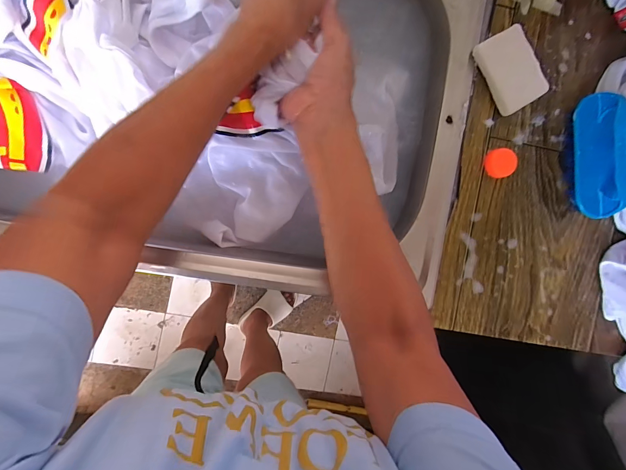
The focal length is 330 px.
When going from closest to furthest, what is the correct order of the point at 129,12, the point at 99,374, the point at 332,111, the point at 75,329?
the point at 75,329
the point at 332,111
the point at 129,12
the point at 99,374

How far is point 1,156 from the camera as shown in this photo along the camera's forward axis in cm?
33.2

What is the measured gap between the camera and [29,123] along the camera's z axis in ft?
1.104

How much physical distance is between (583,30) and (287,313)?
3.320 feet

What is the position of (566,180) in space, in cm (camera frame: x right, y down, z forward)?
(28.1, -6.1, 35.7)

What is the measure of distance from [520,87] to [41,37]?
48.7 cm

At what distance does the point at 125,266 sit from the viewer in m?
0.245

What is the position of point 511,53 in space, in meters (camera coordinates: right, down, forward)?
(0.207, -0.190, 0.333)

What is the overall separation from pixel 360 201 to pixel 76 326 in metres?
0.223

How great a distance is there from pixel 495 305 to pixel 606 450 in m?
0.611

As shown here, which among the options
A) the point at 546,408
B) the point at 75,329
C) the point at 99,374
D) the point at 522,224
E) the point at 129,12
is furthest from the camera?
the point at 99,374

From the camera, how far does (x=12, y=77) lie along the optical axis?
1.066ft

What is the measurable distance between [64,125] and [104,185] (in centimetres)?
18.8

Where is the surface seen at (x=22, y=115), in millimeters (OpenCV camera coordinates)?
(-297, -123, 336)

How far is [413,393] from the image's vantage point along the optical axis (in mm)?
243

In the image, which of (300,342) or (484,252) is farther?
(300,342)

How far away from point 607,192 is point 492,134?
128mm

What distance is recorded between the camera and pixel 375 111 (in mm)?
376

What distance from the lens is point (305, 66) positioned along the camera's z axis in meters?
0.302

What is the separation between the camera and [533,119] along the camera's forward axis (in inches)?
13.96

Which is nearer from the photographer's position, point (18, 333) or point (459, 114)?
point (18, 333)

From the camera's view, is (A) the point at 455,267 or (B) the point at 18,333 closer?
(B) the point at 18,333

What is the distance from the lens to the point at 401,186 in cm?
38.9
